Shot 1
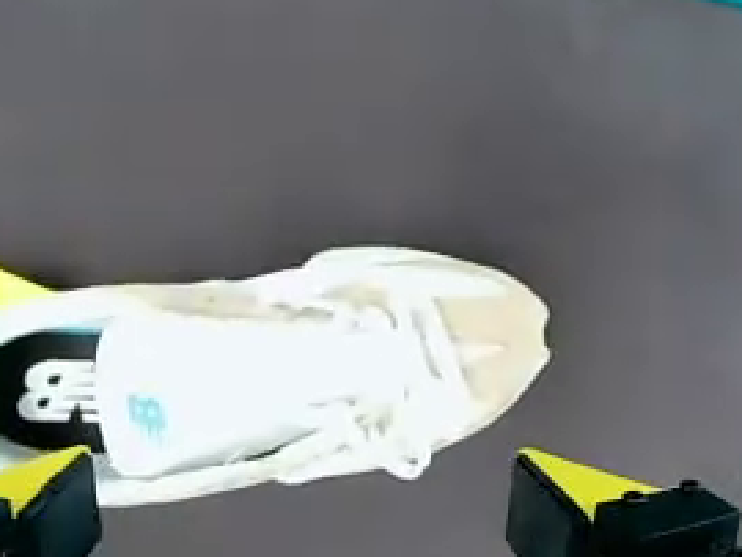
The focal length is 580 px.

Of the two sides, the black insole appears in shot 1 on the left.
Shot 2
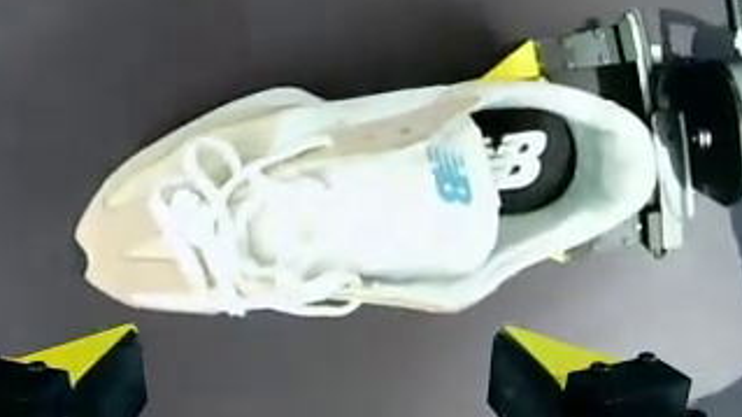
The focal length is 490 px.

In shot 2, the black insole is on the right.
